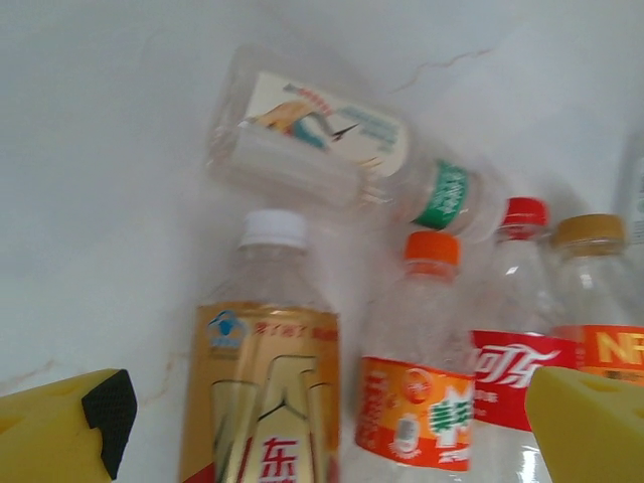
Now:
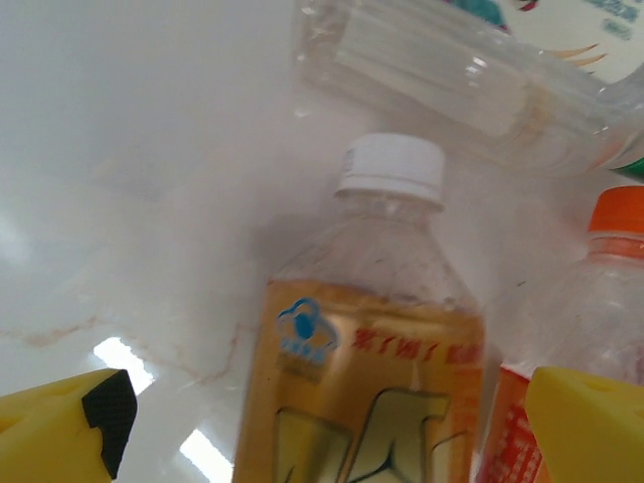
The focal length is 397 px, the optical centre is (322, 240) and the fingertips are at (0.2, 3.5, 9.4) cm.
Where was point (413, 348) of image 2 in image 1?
[292, 330]
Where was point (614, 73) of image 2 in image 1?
[388, 171]
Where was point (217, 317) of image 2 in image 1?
[155, 349]
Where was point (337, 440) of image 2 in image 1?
[250, 392]
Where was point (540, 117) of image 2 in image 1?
[357, 194]
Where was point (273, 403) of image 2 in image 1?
[208, 381]
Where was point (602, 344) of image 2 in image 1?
[423, 332]
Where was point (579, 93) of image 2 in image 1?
[372, 181]
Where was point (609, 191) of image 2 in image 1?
[411, 235]
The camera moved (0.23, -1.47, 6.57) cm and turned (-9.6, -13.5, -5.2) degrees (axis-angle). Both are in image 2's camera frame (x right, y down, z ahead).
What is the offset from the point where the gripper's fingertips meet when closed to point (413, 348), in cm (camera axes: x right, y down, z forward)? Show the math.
Same point in image 1: (292, 330)
Lens distortion: small
With the camera's turn undone = (292, 330) rotated by (9.6, 13.5, 5.2) degrees = (381, 263)
Parallax in y = 263 − 348 = -85 px
Pixels from centre = 263 − 240 = 23 px
Depth = (focal length × move down − pixels from centre × move ahead) ÷ parallax = (397 × (-1.47) − 23 × 6.57) ÷ (-85) = (-583.59 − 151.11) ÷ (-85) = -734.7 ÷ (-85) = 8.6 cm
Right of the camera = (x − centre x) × depth ÷ focal length = (413 − 322) × 8.6 ÷ 397 = 2.0 cm
Down from the camera = (y − centre y) × depth ÷ focal length = (348 − 240) × 8.6 ÷ 397 = 2.3 cm
From the fingertips = (right, down, depth) − fingertips = (2.0, 2.3, 8.6) − (0.2, 3.5, 9.4) = (1.8, -1.2, -0.8) cm
If I closed now, would that point be between the fingertips? maybe
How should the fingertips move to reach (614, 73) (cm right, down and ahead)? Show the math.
Same point in image 1: (388, 171)
Lens distortion: small
With the camera's turn undone = (388, 171) rotated by (9.6, 13.5, 5.2) degrees = (506, 103)
Parallax in x = 506 − 614 = -108 px
Pixels from centre = 506 − 322 = 184 px
Depth = (focal length × move right − pixels from centre × move ahead) ÷ parallax = (397 × 0.23 − 184 × 6.57) ÷ (-108) = (91.31 − 1208.88) ÷ (-108) = -1117.57 ÷ (-108) = 10.3 cm
Right of the camera = (x − centre x) × depth ÷ focal length = (614 − 322) × 10.3 ÷ 397 = 7.6 cm
Down from the camera = (y − centre y) × depth ÷ focal length = (73 − 240) × 10.3 ÷ 397 = -4.3 cm
From the fingertips = (right, down, depth) − fingertips = (7.6, -4.3, 10.3) − (0.2, 3.5, 9.4) = (7.4, -7.8, 0.9) cm
If I closed now, would that point be between the fingertips? no
